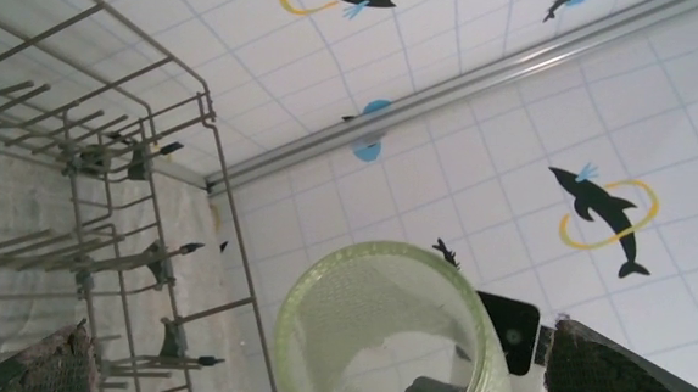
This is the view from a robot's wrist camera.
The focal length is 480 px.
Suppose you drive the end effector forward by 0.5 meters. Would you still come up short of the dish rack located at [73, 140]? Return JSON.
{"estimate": false}
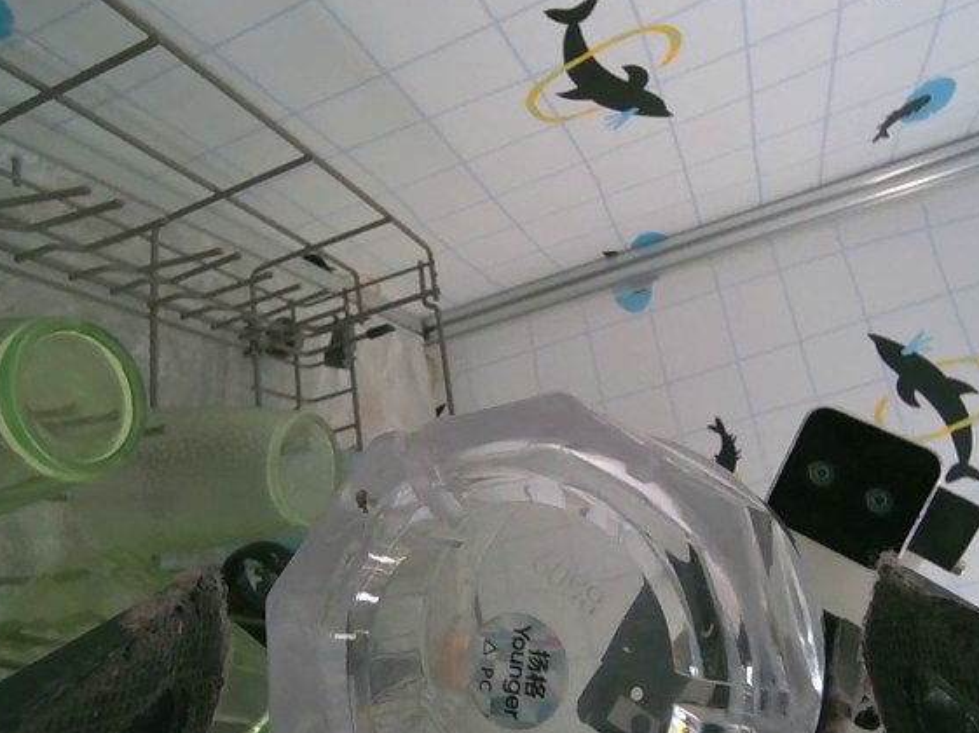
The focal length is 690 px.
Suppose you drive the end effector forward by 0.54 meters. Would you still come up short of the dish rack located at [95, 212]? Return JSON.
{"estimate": false}
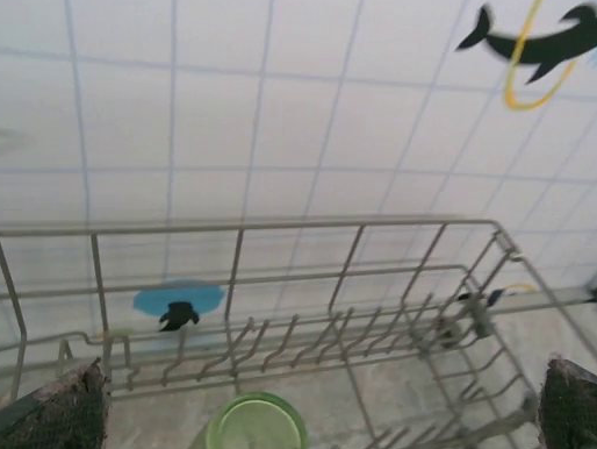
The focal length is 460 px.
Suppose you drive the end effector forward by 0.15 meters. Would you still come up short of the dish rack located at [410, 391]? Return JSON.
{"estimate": true}
